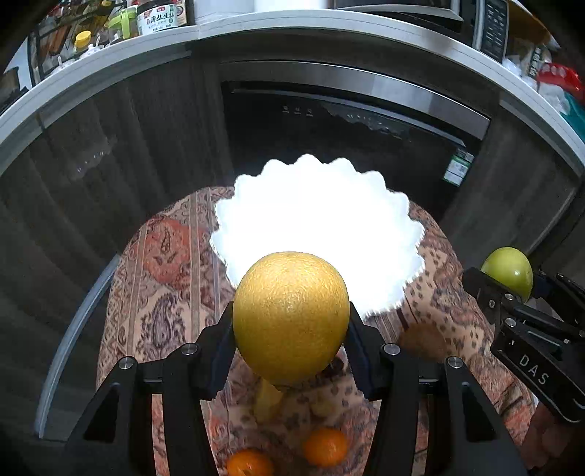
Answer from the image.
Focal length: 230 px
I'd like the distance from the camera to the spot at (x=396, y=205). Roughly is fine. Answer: 316 mm
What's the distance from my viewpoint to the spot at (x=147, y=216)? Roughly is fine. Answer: 448 mm
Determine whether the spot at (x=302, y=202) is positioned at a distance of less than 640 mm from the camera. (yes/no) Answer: Yes
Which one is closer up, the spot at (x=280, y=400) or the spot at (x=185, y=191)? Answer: The spot at (x=280, y=400)
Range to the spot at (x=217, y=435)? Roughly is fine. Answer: 179 mm
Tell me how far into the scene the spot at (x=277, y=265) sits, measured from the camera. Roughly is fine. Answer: 93 mm
